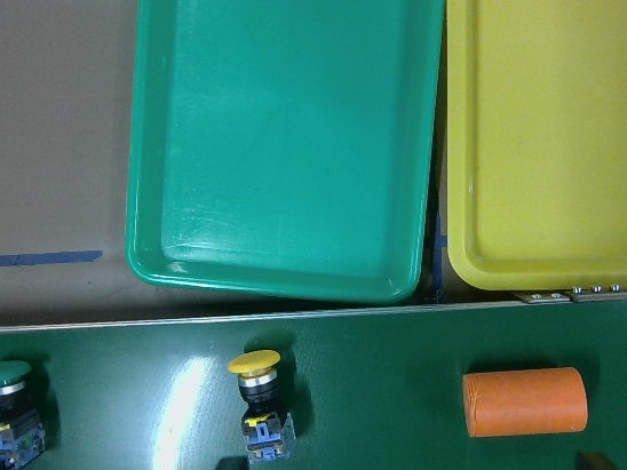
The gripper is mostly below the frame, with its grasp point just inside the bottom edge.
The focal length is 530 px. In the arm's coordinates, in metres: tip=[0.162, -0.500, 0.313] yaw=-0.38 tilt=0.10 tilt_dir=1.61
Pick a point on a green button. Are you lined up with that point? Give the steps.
Green button: pixel (14, 371)
Where the gripper would land: (398, 343)
Error right in the image ~ -0.299 m
Error up in the image ~ -0.016 m
Image right, in the arm's axes = (cos(yaw), sin(yaw)) = (cos(-0.38), sin(-0.38)) = (0.929, -0.371)
Image up, in the arm's axes = (-sin(yaw), cos(yaw)) = (0.371, 0.929)
Move = error right * image right + error up * image up = -0.299 * (0.929, -0.371) + (-0.016) * (0.371, 0.929) = (-0.284, 0.096) m
Target = tip + move = (0.162, -0.500) + (-0.284, 0.096) = (-0.122, -0.404) m
Distance to move = sqrt((-0.284)**2 + 0.096**2) = 0.300 m
Lined up (within 0.02 m)? 0.300 >= 0.02, so no
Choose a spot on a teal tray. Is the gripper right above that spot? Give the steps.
Teal tray: pixel (283, 113)
Where the gripper would land: (398, 343)
Error right in the image ~ -0.096 m
Error up in the image ~ 0.193 m
Image right, in the arm's axes = (cos(yaw), sin(yaw)) = (cos(-0.38), sin(-0.38)) = (0.929, -0.371)
Image up, in the arm's axes = (-sin(yaw), cos(yaw)) = (0.371, 0.929)
Move = error right * image right + error up * image up = -0.096 * (0.929, -0.371) + 0.193 * (0.371, 0.929) = (-0.018, 0.215) m
Target = tip + move = (0.162, -0.500) + (-0.018, 0.215) = (0.144, -0.285) m
Distance to move = sqrt((-0.018)**2 + 0.215**2) = 0.216 m
Lined up (within 0.02 m)? 0.216 >= 0.02, so no
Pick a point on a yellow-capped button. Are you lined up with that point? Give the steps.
Yellow-capped button: pixel (249, 365)
Where the gripper would land: (398, 343)
Error right in the image ~ -0.110 m
Error up in the image ~ -0.012 m
Image right, in the arm's axes = (cos(yaw), sin(yaw)) = (cos(-0.38), sin(-0.38)) = (0.929, -0.371)
Image up, in the arm's axes = (-sin(yaw), cos(yaw)) = (0.371, 0.929)
Move = error right * image right + error up * image up = -0.110 * (0.929, -0.371) + (-0.012) * (0.371, 0.929) = (-0.107, 0.030) m
Target = tip + move = (0.162, -0.500) + (-0.107, 0.030) = (0.055, -0.470) m
Distance to move = sqrt((-0.107)**2 + 0.030**2) = 0.111 m
Lined up (within 0.02 m)? 0.111 >= 0.02, so no
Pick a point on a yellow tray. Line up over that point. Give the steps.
Yellow tray: pixel (588, 108)
Where the gripper would land: (398, 343)
Error right in the image ~ 0.166 m
Error up in the image ~ 0.188 m
Image right, in the arm's axes = (cos(yaw), sin(yaw)) = (cos(-0.38), sin(-0.38)) = (0.929, -0.371)
Image up, in the arm's axes = (-sin(yaw), cos(yaw)) = (0.371, 0.929)
Move = error right * image right + error up * image up = 0.166 * (0.929, -0.371) + 0.188 * (0.371, 0.929) = (0.224, 0.113) m
Target = tip + move = (0.162, -0.500) + (0.224, 0.113) = (0.386, -0.387) m
Distance to move = sqrt(0.224**2 + 0.113**2) = 0.251 m
Lined up before the move (within 0.02 m)? 0.251 >= 0.02, so no
